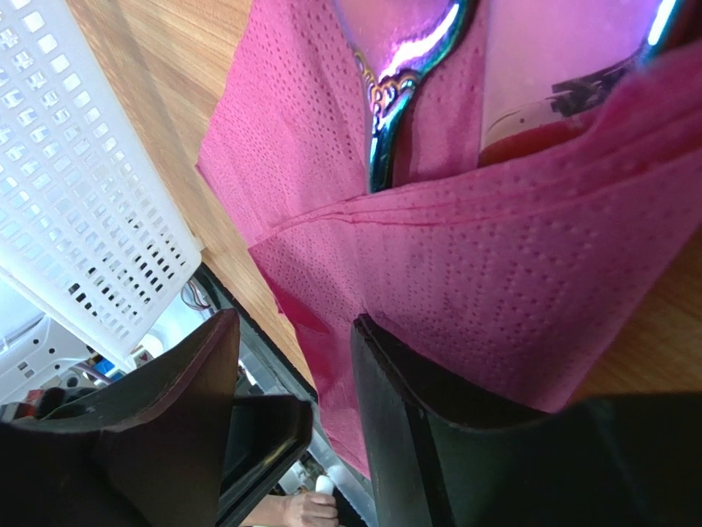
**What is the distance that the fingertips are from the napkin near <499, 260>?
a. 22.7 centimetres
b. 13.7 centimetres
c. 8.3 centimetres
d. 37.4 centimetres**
c.

